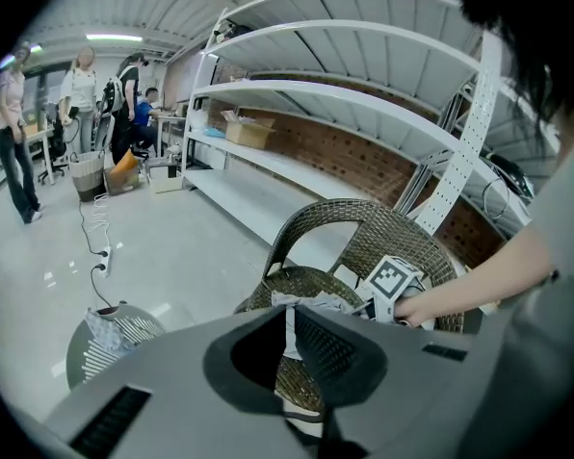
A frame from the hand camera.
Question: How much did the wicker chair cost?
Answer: I can't tell the chair's price from a photo.

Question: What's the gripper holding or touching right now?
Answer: It looks to be at a greyish cloth on the wicker chair, but I can't tell whether it's actually gripping it.

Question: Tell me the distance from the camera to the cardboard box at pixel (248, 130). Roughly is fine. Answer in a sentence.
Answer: The depth at the cardboard box at pixel (248, 130) is 0.91 metres.

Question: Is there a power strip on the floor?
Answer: Yes, a white power strip is lying on the floor on the left side.

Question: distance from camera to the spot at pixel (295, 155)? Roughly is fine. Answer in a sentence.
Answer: The estimated depth of the spot at pixel (295, 155) from the camera is 1.33 metres.

